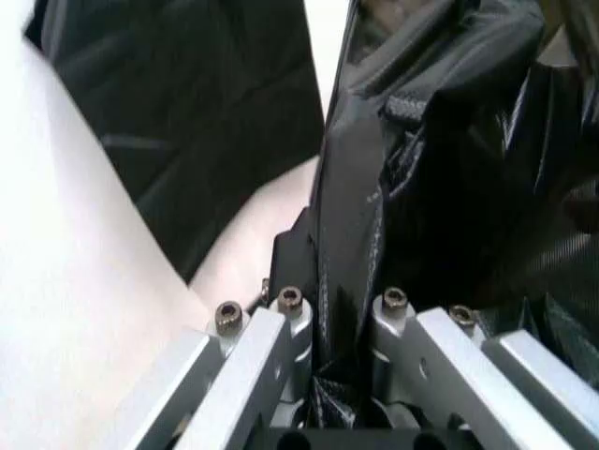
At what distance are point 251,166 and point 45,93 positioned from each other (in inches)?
9.77

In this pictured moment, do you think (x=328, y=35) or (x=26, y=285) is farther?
(x=328, y=35)

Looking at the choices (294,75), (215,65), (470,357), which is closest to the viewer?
(470,357)

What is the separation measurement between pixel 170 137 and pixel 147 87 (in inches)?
1.93

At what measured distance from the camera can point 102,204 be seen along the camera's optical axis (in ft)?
1.222

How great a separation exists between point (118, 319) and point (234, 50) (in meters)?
0.321

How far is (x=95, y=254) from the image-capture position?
38.3 centimetres

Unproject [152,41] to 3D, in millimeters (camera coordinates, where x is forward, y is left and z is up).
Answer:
(331, 161, 152)

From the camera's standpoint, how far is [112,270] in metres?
0.401

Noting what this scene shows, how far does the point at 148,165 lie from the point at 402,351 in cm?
35.0

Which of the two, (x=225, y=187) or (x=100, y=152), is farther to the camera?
(x=225, y=187)

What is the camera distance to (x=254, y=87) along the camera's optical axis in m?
0.427

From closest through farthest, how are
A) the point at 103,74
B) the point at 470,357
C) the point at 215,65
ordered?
the point at 470,357 → the point at 103,74 → the point at 215,65

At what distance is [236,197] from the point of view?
0.464 meters

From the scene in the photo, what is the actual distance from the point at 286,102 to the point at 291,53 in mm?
52

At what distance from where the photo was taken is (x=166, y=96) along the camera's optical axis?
355 mm

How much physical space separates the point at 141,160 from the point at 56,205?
0.103 m

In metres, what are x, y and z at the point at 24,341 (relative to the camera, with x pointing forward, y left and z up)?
(0.358, 0.327, -0.103)

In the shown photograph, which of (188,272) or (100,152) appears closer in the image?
(100,152)

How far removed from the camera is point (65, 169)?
34.0cm

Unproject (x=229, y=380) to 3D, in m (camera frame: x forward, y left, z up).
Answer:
(0.066, 0.015, -0.025)

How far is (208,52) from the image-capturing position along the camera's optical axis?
0.376 m

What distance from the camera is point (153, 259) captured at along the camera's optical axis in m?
0.432
